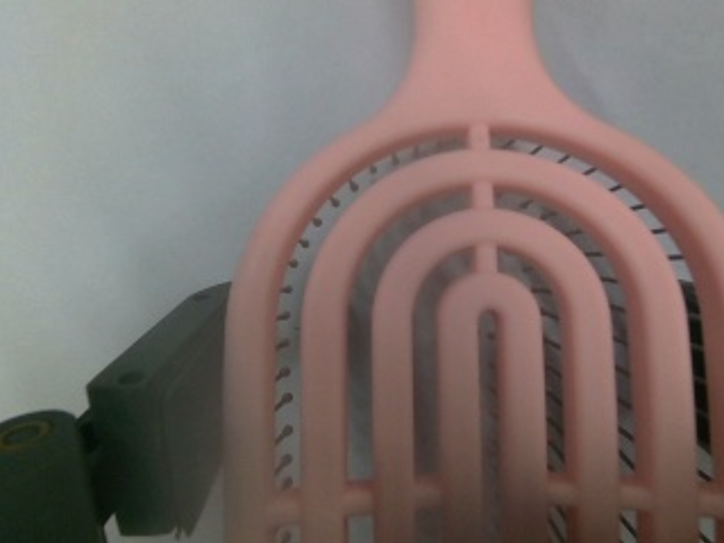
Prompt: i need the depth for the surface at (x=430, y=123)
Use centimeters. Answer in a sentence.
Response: The estimated depth of the surface at (x=430, y=123) from the camera is 6.6cm.

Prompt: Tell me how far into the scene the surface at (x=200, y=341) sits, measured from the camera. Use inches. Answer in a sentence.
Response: The surface at (x=200, y=341) is at a depth of 2.9in.

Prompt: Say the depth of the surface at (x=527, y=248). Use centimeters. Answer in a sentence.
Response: The camera is separated from the surface at (x=527, y=248) by 6.1cm.

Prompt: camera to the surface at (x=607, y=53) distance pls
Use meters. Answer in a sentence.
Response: In camera coordinates, the surface at (x=607, y=53) has a depth of 0.098m.

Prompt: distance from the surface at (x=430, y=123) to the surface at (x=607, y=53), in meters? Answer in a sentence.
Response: The distance from the surface at (x=430, y=123) to the surface at (x=607, y=53) is 0.059m.

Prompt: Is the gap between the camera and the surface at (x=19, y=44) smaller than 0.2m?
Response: Yes

